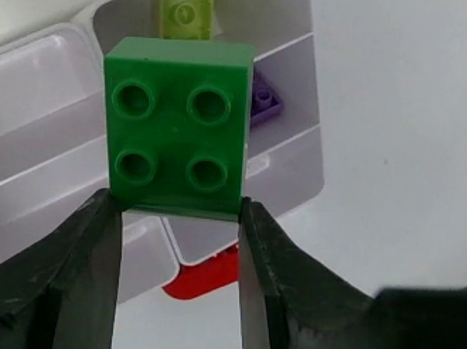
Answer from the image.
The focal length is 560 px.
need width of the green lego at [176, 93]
Roughly 3.1 cm

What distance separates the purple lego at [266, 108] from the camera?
Roughly 31.6 cm

